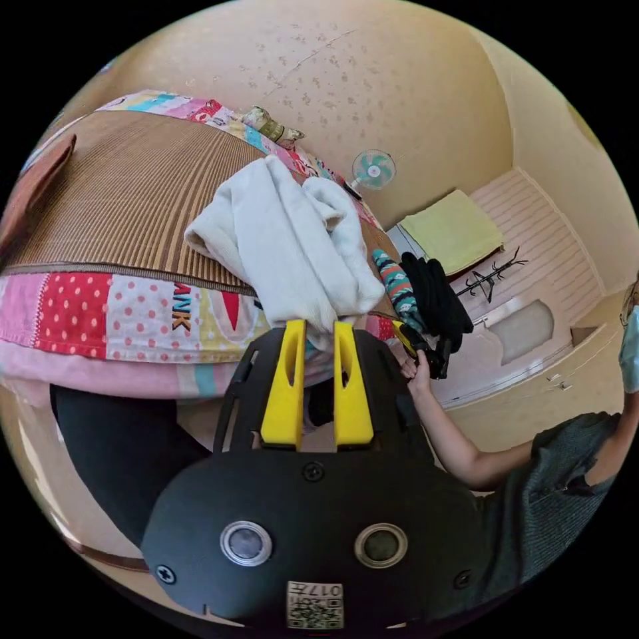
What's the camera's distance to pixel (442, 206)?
around 1.95 m
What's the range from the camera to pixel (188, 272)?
around 0.24 m
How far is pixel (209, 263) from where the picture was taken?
around 0.27 m
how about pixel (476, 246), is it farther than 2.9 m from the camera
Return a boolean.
false
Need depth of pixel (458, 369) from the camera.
around 2.19 m
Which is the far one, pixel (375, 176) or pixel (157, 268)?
pixel (375, 176)
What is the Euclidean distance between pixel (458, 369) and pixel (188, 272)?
around 2.97 m
